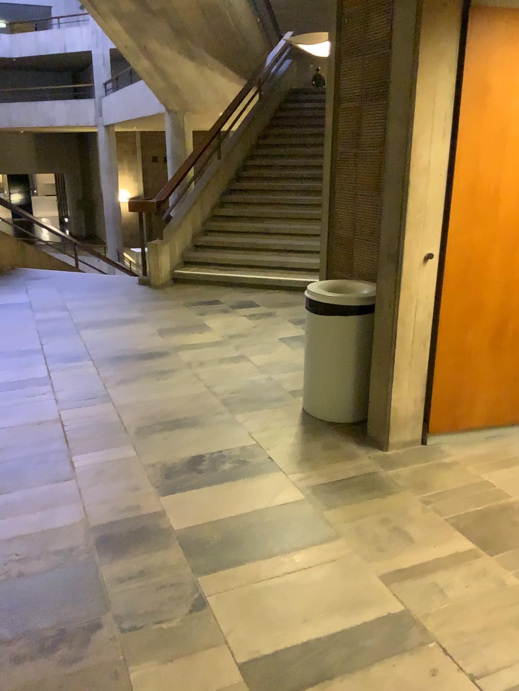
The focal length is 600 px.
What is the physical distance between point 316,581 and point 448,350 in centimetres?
141

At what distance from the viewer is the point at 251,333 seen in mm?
4925

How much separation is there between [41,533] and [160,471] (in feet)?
2.05

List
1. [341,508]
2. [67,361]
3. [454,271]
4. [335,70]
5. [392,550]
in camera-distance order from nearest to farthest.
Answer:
[392,550], [341,508], [454,271], [335,70], [67,361]

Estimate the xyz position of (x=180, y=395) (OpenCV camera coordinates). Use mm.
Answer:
(-490, 309, 3709)

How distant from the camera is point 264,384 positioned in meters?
3.91

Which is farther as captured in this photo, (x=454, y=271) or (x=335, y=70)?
(x=335, y=70)

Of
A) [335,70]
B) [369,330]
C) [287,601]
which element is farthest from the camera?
[335,70]

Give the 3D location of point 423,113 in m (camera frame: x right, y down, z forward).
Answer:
(0.72, -1.02, 2.62)

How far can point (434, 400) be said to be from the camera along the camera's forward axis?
3.09 metres

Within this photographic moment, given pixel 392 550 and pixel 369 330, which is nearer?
pixel 392 550

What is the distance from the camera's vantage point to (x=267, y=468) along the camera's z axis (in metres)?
2.87

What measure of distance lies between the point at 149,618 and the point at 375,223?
2500 mm

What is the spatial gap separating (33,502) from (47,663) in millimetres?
916

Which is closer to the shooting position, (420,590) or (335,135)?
(420,590)

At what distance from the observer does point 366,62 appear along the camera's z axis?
338cm

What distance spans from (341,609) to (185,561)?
588mm

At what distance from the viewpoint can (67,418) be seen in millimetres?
3390

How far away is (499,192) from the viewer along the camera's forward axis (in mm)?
2750

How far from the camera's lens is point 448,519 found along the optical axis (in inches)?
97.9

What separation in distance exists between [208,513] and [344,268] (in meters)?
1.90

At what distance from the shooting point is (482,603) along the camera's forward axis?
2018 mm

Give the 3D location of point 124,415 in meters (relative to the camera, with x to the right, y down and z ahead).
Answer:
(-0.78, 0.40, 3.42)
